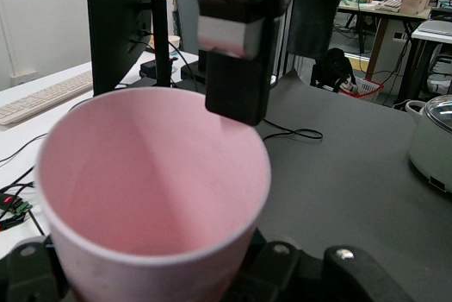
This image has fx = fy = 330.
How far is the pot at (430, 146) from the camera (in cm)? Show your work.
Actual size ≈ 17.0 cm
Edge pixels: (429, 101), (429, 179)
Size in the image = 179 - 101 = 78 px
Distance from the camera = focal length × actual size / size in the image = 330 × 17.0 / 78 = 71.9 cm
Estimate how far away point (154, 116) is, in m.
0.136
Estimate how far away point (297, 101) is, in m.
1.044
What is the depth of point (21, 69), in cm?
228.3
